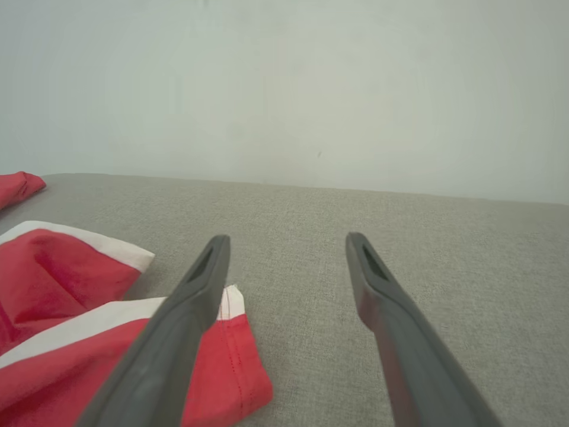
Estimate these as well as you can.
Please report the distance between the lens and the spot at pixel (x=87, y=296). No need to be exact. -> The spot at pixel (x=87, y=296) lies at roughly 8 in from the camera.
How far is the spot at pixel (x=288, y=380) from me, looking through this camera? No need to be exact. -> In this image, the depth of the spot at pixel (x=288, y=380) is roughly 7 in.
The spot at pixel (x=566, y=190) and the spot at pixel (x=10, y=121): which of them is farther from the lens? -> Comparing how far the spot at pixel (x=566, y=190) and the spot at pixel (x=10, y=121) are from the camera, the farther is the spot at pixel (x=10, y=121).
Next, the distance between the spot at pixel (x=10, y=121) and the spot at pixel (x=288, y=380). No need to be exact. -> The segment joining the spot at pixel (x=10, y=121) and the spot at pixel (x=288, y=380) has a length of 36 in.
